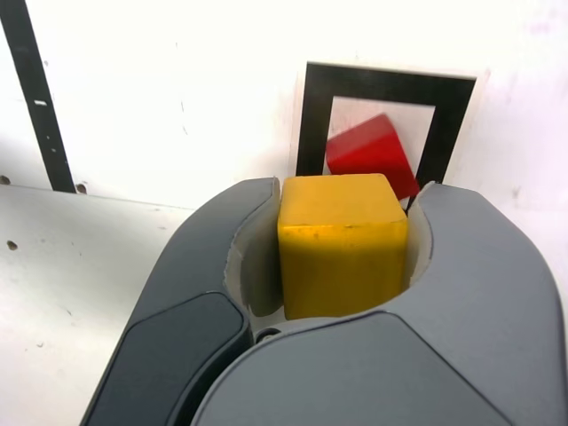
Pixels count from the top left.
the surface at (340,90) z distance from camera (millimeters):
209
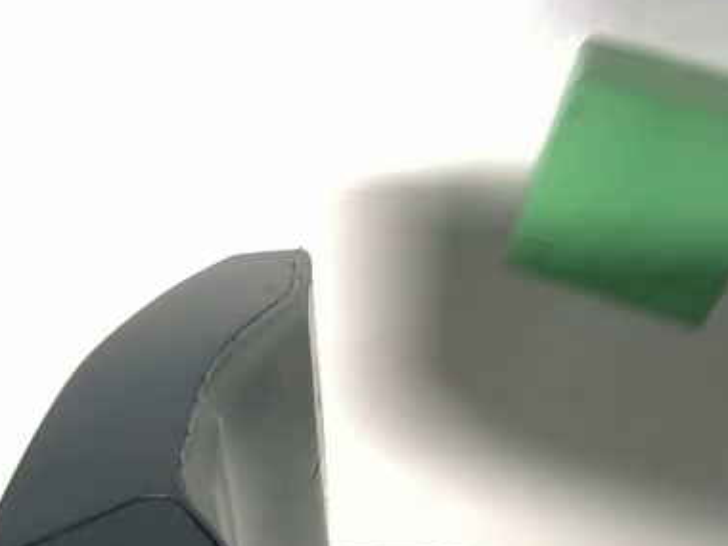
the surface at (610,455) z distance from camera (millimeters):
215
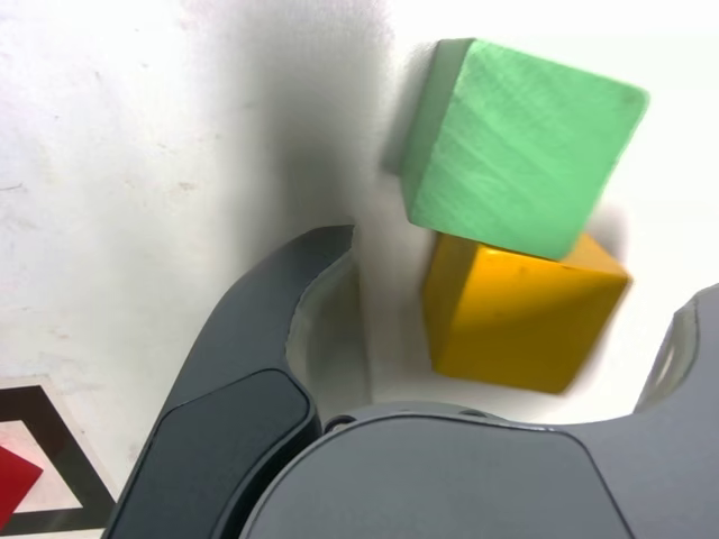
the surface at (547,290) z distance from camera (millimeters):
111
